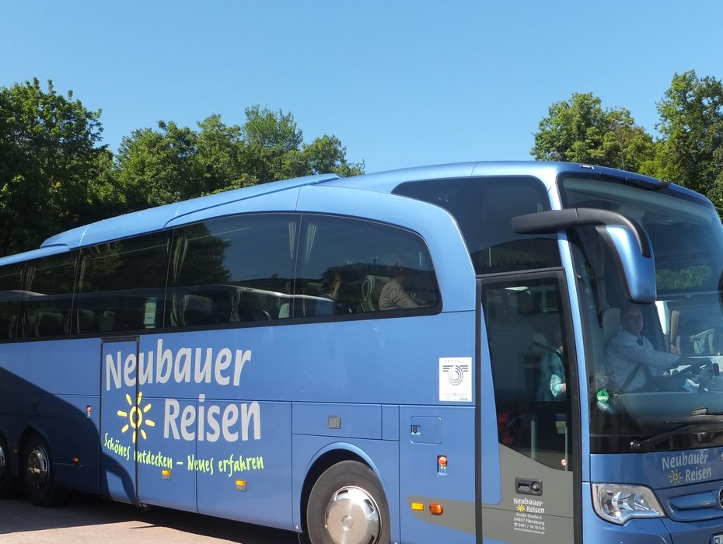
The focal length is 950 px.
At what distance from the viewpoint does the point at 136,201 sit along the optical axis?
185ft

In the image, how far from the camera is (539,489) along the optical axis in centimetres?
700

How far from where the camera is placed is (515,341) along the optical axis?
23.9ft

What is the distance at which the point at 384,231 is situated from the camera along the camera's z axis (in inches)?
333

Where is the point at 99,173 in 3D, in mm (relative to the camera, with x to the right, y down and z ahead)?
(-14833, -5557, 53930)

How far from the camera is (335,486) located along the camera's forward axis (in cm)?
871

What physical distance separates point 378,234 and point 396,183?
489mm

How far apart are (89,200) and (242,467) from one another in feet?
145

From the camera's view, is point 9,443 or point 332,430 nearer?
point 332,430

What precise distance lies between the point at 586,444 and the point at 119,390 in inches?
281

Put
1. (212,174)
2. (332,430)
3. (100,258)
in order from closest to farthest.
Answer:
(332,430) → (100,258) → (212,174)

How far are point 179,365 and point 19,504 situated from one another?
5.49m

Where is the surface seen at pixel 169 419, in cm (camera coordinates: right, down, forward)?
(-225, 173, 1112)

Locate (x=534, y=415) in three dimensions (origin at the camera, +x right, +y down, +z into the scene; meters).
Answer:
(1.30, 1.08, 7.10)

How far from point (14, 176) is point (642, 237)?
39.3 metres

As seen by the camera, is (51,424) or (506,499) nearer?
(506,499)

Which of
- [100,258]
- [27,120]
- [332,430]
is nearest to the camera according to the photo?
[332,430]

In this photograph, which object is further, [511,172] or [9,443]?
[9,443]

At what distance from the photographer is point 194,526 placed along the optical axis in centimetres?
1230

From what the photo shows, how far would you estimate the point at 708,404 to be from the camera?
7.31 meters

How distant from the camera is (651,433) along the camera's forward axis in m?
6.83

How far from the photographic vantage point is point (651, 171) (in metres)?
49.3

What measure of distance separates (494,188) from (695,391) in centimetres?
223
